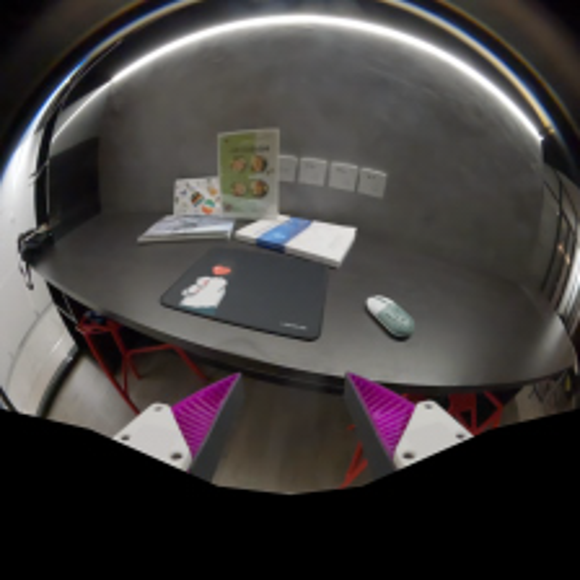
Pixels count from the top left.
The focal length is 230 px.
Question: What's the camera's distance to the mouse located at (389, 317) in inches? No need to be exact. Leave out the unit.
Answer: 14

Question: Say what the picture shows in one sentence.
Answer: A fisheye view from a gripper shows a dark desk holding a mouse pad, a computer mouse, papers and a standing sign in front of a grey wall.

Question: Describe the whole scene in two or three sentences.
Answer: A dark curved-looking desk stands against a grey wall, with a bright strip of light arching overhead. On it are a black mouse pad with a white cartoon character, a green and white computer mouse, some flat booklets or papers, and an upright green sign. Two gripper fingers with magenta inner faces reach in from the bottom, and red metal stool or chair legs are visible under the desk.

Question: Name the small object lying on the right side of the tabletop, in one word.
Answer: Mouse

